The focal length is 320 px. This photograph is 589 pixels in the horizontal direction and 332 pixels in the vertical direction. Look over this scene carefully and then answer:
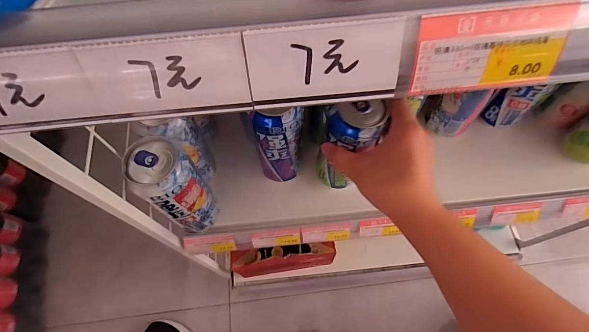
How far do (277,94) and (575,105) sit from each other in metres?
0.502

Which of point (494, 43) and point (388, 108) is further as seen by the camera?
point (388, 108)

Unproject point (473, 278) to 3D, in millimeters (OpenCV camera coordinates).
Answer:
(154, 97, 278)

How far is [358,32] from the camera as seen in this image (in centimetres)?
14.1

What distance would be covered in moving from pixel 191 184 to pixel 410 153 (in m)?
0.225

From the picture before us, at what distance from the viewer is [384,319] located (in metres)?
0.853

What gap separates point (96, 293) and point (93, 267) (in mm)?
74

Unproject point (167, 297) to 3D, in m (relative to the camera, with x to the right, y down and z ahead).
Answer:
(-0.390, 0.403, 0.988)

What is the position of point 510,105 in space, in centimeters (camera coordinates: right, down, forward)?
(30.6, -8.6, 45.5)

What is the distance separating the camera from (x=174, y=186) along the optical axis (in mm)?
316

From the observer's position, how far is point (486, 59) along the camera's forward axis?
0.496 ft

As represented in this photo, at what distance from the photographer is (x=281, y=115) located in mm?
336

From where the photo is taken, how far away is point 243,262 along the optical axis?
66.6cm

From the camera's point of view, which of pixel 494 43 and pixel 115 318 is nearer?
pixel 494 43

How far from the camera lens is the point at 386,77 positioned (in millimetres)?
155

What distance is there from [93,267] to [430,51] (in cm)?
101.3

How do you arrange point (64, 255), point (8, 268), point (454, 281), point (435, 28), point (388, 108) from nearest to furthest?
point (435, 28) < point (454, 281) < point (388, 108) < point (8, 268) < point (64, 255)

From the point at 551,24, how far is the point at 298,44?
4.46 inches

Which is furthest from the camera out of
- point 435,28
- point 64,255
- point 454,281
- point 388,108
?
point 64,255

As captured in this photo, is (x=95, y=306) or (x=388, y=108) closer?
(x=388, y=108)

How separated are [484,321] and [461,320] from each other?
24 millimetres

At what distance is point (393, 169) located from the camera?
315 mm

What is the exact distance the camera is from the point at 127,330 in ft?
2.974
